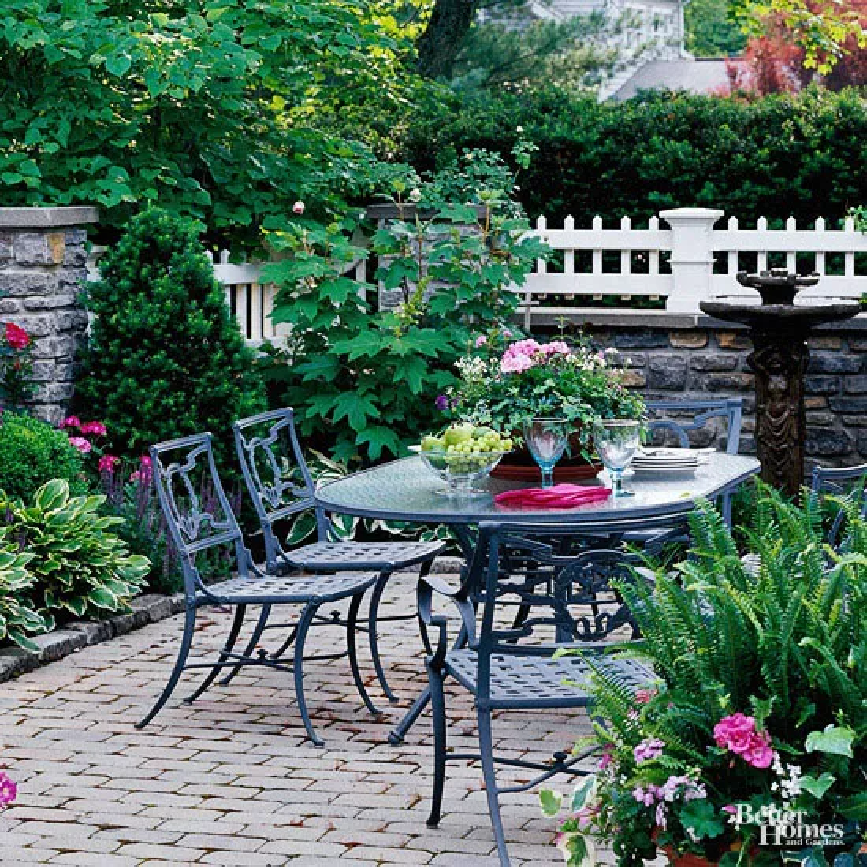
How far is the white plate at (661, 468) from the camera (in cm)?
867.9
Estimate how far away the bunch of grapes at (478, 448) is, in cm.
809.1
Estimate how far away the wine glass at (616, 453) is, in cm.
815.0
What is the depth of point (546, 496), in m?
7.920
